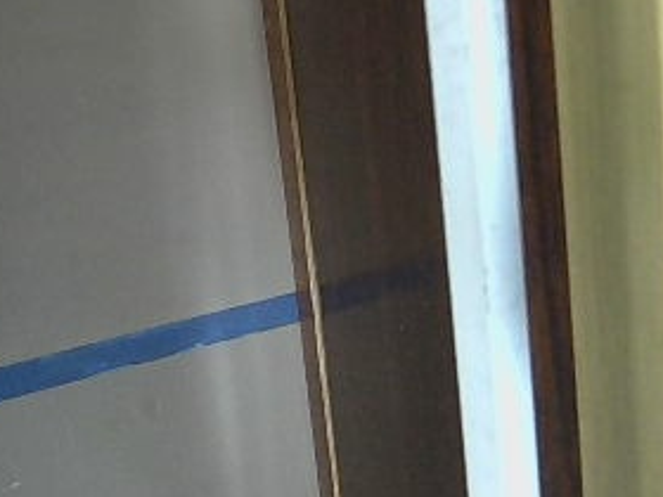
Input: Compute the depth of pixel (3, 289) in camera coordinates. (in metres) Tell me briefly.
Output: Pixel (3, 289) lies at roughly 0.311 metres from the camera.
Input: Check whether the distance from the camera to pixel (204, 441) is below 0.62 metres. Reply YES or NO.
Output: YES
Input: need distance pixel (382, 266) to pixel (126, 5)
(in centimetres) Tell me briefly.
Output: In the real scene, pixel (382, 266) and pixel (126, 5) are separated by 10.3 centimetres, point to point.
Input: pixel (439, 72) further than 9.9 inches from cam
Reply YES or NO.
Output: NO
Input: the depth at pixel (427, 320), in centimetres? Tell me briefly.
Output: Seen from the camera, pixel (427, 320) lies at a depth of 27.8 centimetres.
